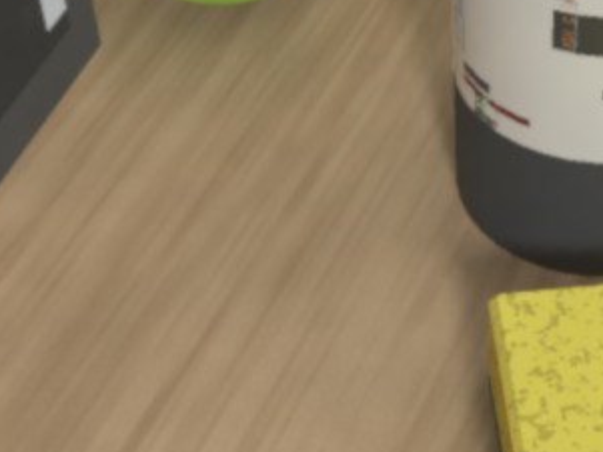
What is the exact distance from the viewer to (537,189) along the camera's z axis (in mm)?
402

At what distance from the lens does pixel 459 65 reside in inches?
15.92

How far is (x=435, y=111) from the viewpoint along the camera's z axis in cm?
46.6

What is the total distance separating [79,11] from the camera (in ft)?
0.94

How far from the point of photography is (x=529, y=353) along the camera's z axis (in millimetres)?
360

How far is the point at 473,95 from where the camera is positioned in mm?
401
